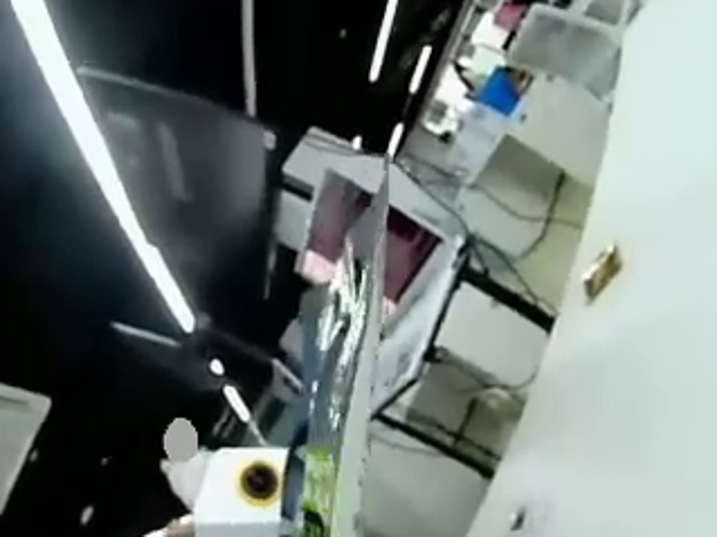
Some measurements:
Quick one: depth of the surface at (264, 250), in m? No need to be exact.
0.89 metres
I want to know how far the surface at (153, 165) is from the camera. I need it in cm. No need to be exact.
78 centimetres
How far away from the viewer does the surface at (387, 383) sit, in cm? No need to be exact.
72 centimetres
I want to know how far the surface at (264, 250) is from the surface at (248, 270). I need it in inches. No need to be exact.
5 inches
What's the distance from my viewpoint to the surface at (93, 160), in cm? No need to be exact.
203 centimetres
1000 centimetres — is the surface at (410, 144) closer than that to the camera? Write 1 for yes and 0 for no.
1
